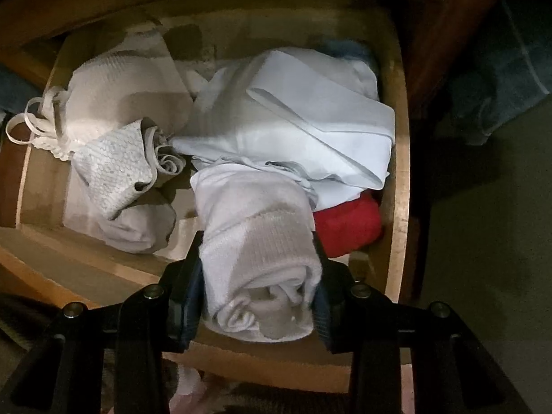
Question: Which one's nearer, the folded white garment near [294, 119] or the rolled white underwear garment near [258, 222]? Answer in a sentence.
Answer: Of the folded white garment near [294, 119] and the rolled white underwear garment near [258, 222], the shallower in depth is the rolled white underwear garment.

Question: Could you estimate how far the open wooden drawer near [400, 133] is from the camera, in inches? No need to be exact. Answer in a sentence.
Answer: From where the picture was taken, the open wooden drawer near [400, 133] is about 6 in away.

